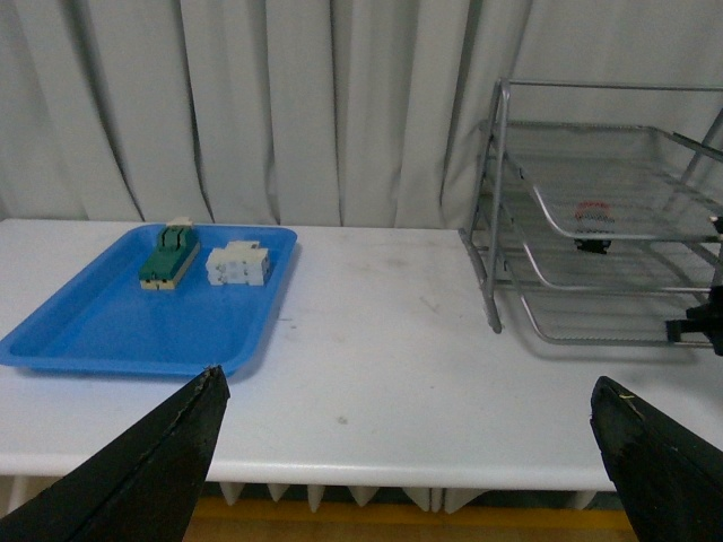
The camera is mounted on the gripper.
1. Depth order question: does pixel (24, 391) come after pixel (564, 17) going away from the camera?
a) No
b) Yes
a
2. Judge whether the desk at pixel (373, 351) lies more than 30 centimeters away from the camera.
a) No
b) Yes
b
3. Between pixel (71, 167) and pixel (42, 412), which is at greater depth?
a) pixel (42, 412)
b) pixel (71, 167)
b
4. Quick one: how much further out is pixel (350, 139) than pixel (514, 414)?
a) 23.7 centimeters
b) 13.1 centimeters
a
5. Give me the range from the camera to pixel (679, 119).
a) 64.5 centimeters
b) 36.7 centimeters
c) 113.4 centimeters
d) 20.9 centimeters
a
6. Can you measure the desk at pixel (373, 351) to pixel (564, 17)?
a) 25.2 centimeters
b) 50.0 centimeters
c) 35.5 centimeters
b
